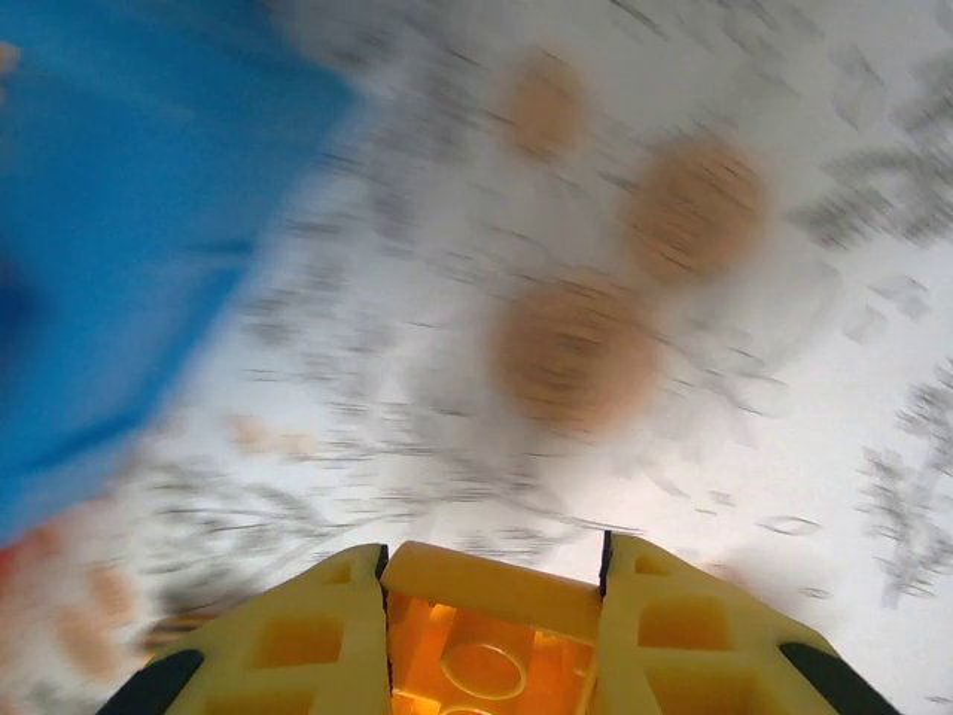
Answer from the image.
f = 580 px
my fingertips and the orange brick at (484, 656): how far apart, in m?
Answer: 0.015 m.
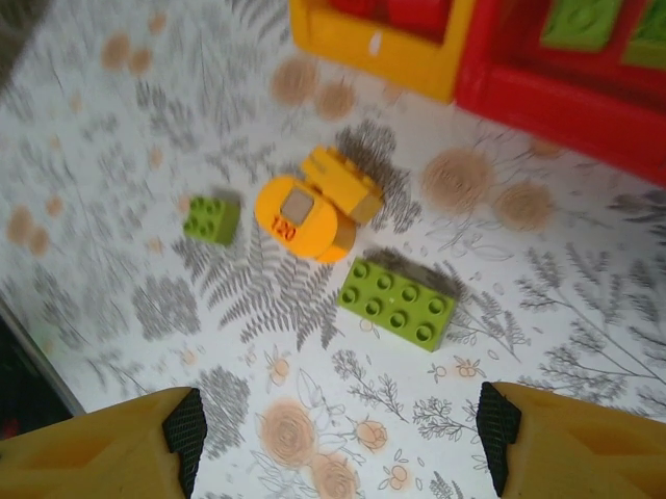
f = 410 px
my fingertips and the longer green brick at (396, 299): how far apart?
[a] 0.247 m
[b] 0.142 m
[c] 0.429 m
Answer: b
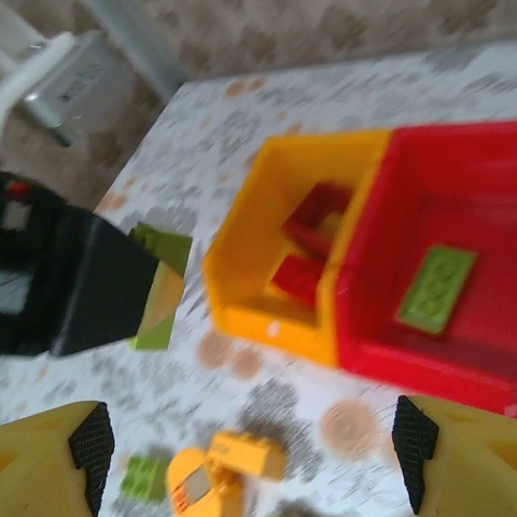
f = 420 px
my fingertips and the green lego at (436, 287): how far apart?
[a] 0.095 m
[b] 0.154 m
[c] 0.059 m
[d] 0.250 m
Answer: d
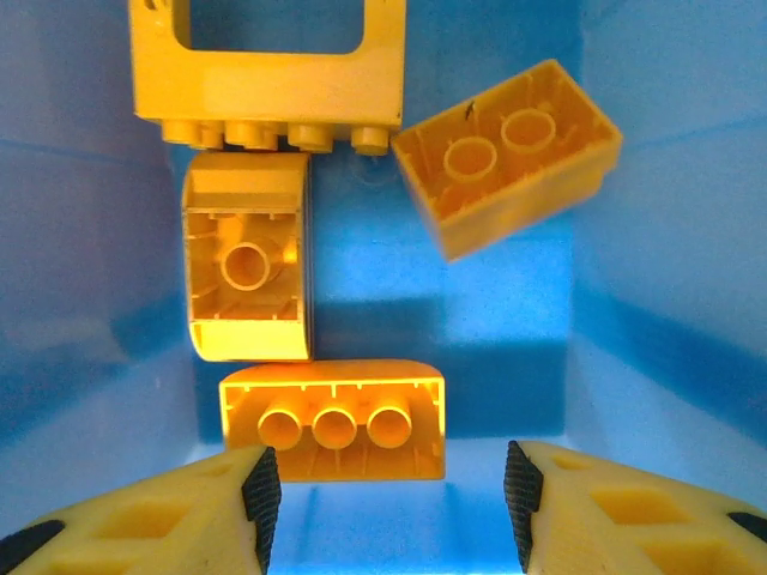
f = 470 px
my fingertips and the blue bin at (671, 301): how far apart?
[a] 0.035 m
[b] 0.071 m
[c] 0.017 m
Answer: b
